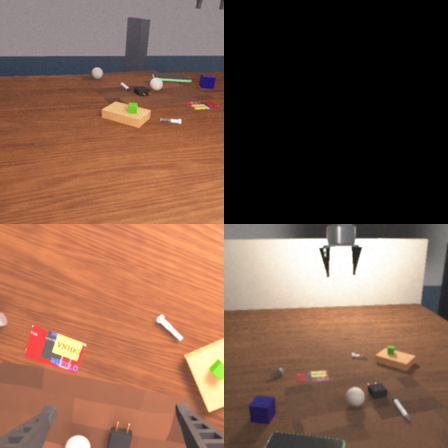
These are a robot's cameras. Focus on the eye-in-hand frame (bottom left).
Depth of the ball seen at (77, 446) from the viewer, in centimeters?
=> ~44.4 cm
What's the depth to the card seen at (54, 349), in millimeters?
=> ~441 mm
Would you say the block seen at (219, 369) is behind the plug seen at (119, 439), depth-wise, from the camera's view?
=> no
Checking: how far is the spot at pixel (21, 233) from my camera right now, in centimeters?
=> ~40.2 cm
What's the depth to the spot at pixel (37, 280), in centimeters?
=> ~41.7 cm
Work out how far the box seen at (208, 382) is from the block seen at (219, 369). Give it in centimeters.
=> ~3.8 cm
